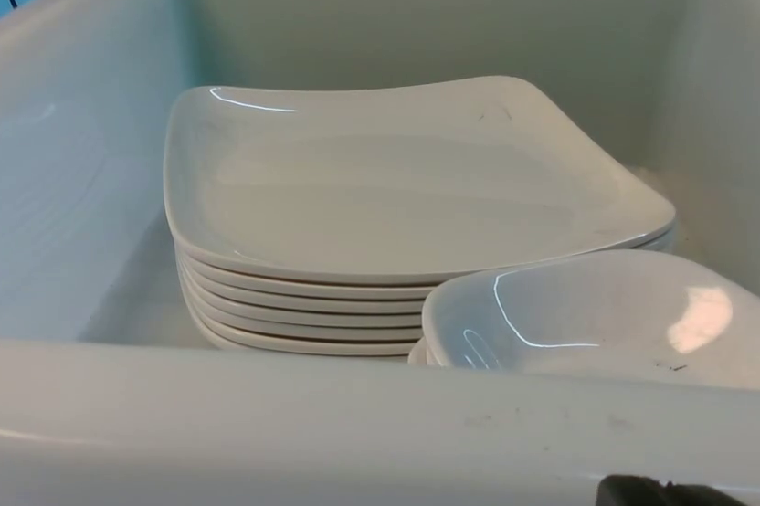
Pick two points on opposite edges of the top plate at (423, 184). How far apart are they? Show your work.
Physical span ≈ 24.4 cm
Edge pixels: (165, 191), (631, 173)
Apparent span = √((631 − 165)² + (191 − 173)²) = 466 px
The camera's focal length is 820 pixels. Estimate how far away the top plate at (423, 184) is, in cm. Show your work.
Distance from the camera = focal length × physical span ÷ apparent span = 820 × 24.4 ÷ 466 = 42.9 cm
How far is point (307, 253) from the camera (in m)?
0.39
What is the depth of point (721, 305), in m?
0.30
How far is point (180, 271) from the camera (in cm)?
38.0
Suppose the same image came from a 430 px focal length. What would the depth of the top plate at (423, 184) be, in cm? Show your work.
Distance from the camera = focal length × physical span ÷ apparent span = 430 × 24.4 ÷ 466 = 22.5 cm
